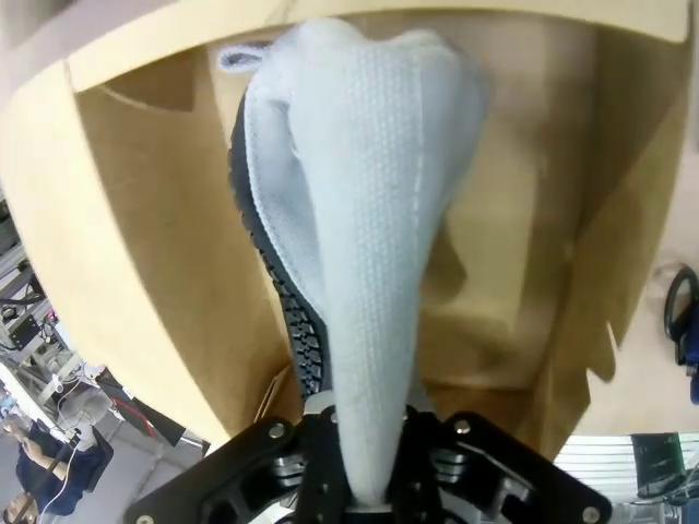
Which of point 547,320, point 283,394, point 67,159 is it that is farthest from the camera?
point 283,394

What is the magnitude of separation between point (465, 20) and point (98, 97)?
5.81 inches

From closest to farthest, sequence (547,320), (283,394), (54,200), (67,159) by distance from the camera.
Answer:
(67,159) < (54,200) < (547,320) < (283,394)

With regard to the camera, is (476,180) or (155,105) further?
(476,180)

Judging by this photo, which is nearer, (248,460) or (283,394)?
(248,460)

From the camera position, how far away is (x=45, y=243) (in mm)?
211

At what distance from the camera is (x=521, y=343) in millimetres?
225

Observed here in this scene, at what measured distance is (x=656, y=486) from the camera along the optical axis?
0.37 meters

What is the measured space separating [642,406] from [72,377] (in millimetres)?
2221

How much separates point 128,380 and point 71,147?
8.18 inches

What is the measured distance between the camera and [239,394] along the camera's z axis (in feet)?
0.76

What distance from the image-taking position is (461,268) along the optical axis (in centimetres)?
20.8

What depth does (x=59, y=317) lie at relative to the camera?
0.970 feet

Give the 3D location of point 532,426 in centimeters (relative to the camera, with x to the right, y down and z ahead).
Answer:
(11.4, 9.8, 21.4)

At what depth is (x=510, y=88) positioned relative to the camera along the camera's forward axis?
148 millimetres

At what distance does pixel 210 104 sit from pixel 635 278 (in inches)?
7.89

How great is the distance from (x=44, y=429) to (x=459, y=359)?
2.29m

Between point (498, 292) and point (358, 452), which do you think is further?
point (498, 292)

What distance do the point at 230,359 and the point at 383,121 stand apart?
7.59 inches

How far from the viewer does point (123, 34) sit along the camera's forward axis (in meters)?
0.09

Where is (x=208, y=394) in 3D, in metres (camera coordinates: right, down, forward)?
(-0.080, 0.071, 0.204)

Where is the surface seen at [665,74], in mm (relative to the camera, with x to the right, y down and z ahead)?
(81, -50, 68)

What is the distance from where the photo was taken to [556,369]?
187 millimetres
